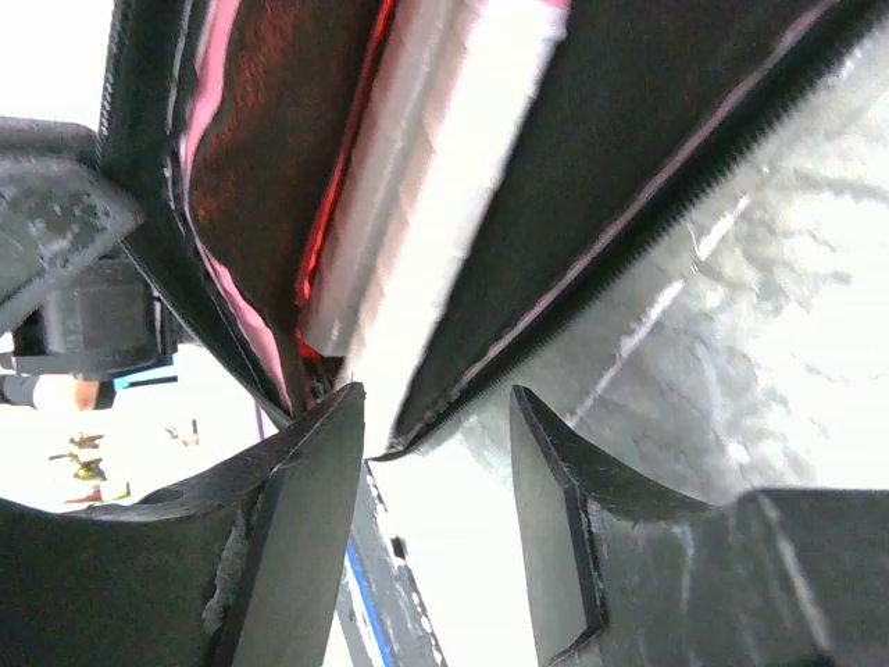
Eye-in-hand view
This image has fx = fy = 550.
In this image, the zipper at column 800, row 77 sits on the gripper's right.
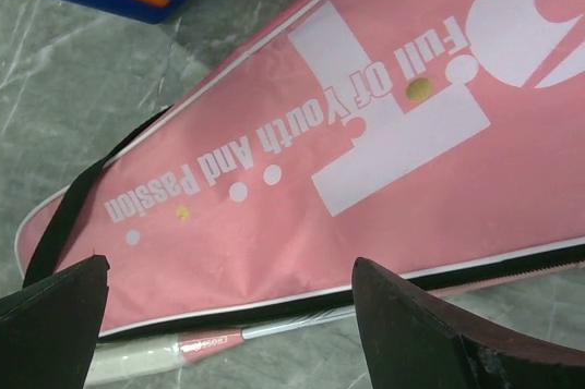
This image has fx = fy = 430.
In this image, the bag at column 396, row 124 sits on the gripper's right.
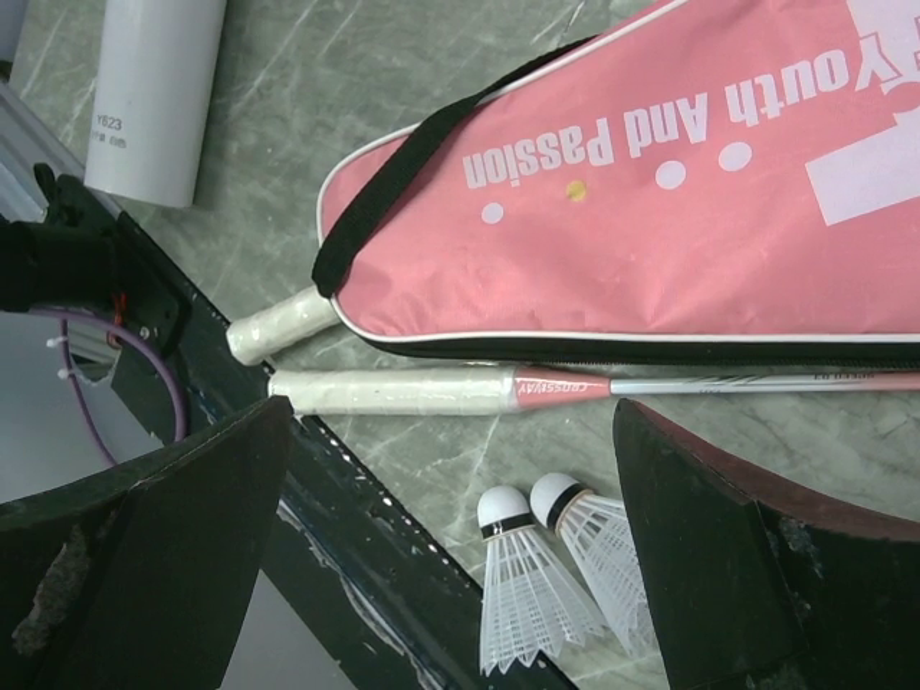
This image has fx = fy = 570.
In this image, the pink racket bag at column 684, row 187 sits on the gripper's right.
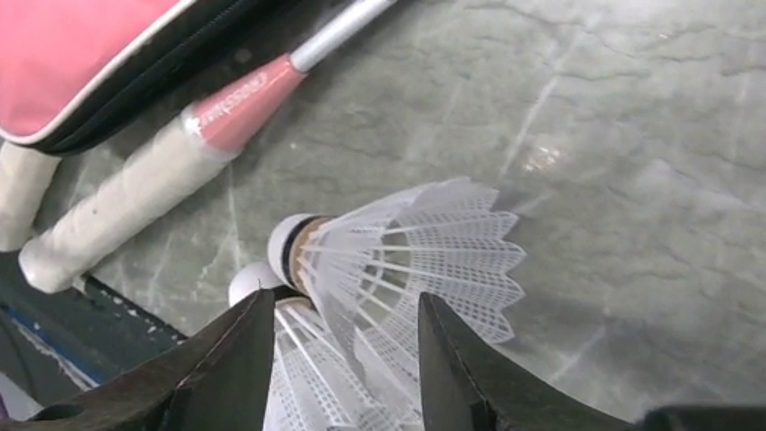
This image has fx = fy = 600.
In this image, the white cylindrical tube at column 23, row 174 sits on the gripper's left.
